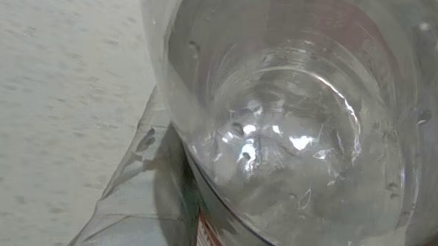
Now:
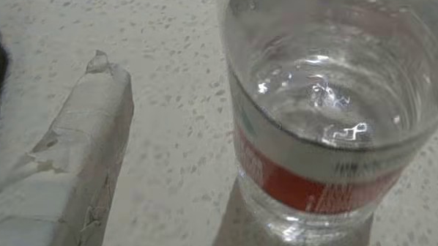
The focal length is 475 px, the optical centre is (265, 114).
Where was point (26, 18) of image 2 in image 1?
out of view
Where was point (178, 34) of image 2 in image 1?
[110, 107]
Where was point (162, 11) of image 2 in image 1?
[93, 83]
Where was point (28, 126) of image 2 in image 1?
out of view
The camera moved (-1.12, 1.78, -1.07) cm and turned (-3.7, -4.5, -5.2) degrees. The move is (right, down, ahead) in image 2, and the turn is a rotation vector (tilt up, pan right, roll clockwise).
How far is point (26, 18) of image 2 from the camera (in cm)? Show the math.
Match in image 1: out of view, so can't triangulate
Depth ≈ 26.1 cm
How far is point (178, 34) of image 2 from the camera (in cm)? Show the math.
Match in image 1: (110, 107)
Lens distortion: small
Without the rotation = (110, 107) rotated by (3.7, 4.5, 5.2) degrees = (152, 65)
Parallax in y = 65 − 34 = 31 px
Pixels from centre = 65 − 114 = -49 px
Depth = (focal length × move down − pixels from centre × move ahead) ÷ parallax = (475 × 1.78 − (-49) × (-1.07)) ÷ 31 = (845.5 − 52.43) ÷ 31 = 793.07 ÷ 31 = 25.6 cm
